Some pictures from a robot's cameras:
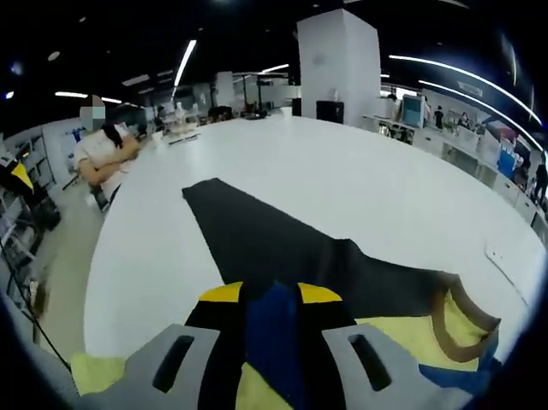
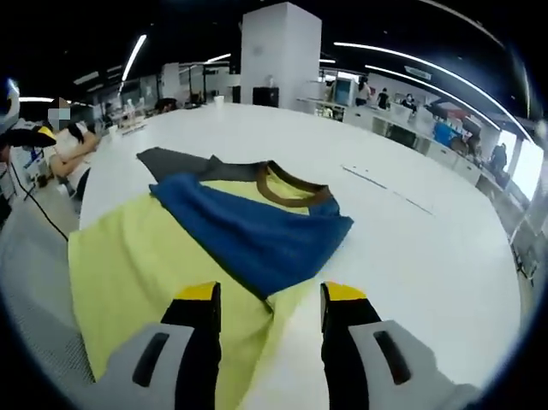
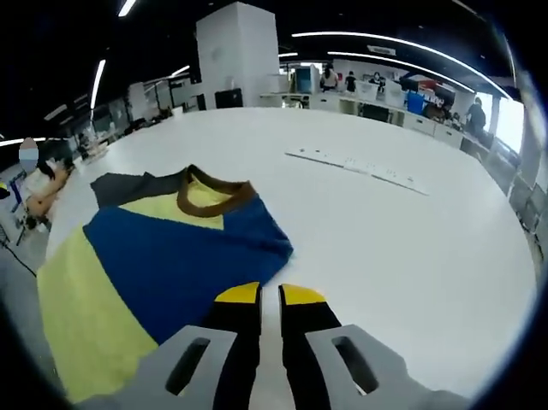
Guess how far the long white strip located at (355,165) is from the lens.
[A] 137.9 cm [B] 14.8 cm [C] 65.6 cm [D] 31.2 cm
D

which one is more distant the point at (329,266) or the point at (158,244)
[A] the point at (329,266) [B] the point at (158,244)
B

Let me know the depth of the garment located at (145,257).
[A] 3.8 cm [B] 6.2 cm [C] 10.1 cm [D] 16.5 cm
D

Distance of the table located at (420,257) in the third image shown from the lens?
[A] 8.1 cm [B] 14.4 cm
B

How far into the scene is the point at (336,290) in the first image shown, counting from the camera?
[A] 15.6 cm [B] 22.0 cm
A

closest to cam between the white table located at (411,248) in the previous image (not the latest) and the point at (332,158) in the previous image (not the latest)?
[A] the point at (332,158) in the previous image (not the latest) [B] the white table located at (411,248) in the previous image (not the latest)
B

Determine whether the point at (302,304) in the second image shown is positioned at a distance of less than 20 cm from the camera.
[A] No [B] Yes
B

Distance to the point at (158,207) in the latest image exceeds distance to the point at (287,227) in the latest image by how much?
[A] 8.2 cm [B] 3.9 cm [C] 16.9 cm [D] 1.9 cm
B

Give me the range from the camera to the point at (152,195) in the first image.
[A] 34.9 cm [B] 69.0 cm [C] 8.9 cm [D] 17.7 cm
A

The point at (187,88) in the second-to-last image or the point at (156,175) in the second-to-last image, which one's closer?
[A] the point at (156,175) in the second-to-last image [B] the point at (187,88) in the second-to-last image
A

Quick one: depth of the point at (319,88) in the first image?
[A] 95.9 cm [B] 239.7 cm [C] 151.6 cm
B

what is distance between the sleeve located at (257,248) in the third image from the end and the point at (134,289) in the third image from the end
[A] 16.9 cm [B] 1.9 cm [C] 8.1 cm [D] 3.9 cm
A

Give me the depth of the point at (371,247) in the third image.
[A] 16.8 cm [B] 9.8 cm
A

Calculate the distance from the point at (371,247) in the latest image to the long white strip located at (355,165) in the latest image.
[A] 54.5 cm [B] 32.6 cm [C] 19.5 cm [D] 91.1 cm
C

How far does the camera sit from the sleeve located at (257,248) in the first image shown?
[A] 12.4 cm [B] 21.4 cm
B

